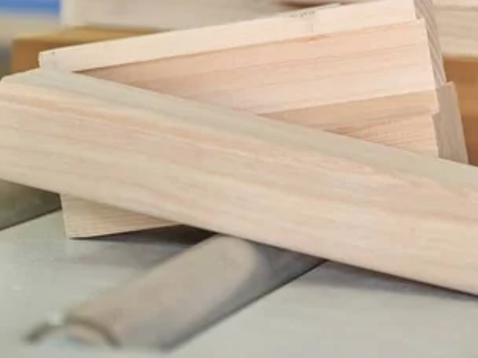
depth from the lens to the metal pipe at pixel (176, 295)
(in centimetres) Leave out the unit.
103.2
